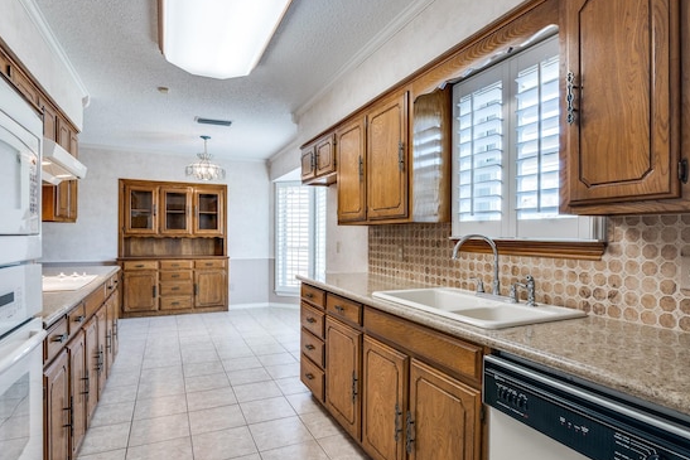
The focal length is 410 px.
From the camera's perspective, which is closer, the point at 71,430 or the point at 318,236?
the point at 71,430

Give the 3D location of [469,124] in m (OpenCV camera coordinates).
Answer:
(0.70, -0.60, 2.28)

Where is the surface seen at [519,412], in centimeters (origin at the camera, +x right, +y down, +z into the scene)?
(53, 56, 123)

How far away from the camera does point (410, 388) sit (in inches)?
71.8

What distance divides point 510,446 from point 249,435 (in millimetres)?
1838

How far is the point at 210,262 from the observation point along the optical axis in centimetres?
649

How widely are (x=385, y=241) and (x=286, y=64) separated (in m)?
1.57

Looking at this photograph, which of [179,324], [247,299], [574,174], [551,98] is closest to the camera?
[574,174]

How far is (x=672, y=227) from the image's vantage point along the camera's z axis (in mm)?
1364

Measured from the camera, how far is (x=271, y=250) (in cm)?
713

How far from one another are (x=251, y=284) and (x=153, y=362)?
117 inches

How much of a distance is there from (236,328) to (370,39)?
13.6 ft

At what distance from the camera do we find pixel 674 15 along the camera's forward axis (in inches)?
43.0

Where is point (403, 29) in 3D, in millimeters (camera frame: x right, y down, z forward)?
(357, -1233, 2501)

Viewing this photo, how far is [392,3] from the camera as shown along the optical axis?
7.64ft

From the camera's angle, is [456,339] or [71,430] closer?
[456,339]

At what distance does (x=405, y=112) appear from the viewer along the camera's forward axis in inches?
95.6

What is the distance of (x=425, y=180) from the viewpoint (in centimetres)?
239

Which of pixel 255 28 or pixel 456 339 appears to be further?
pixel 255 28

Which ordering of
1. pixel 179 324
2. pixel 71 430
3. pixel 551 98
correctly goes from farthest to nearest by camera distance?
pixel 179 324 → pixel 71 430 → pixel 551 98

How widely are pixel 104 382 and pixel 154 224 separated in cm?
345

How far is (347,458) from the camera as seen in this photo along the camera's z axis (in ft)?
7.60

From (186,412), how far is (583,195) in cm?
289
